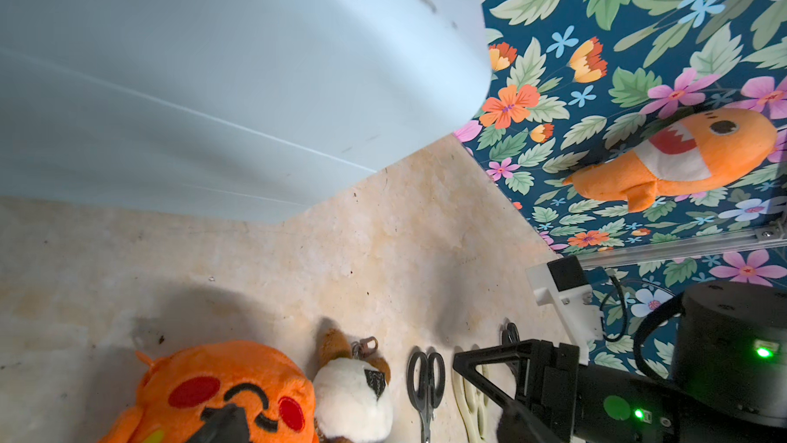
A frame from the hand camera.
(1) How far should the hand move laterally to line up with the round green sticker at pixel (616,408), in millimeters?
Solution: It comes to 153mm right.
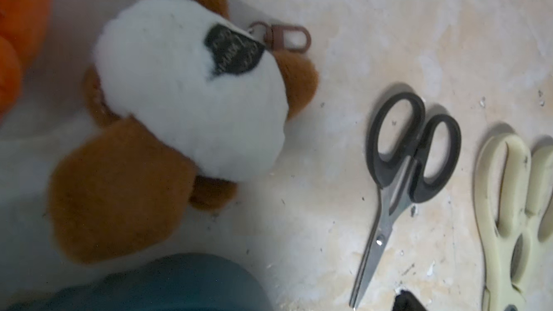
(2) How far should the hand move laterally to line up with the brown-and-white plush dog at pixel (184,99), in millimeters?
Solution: It comes to 42mm left.
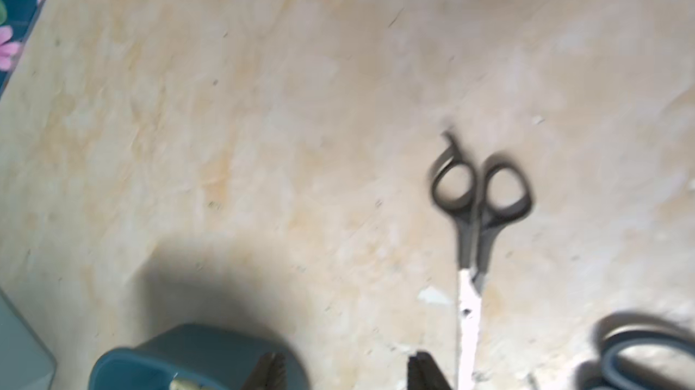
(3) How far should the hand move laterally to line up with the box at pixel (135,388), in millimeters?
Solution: It comes to 155mm left.
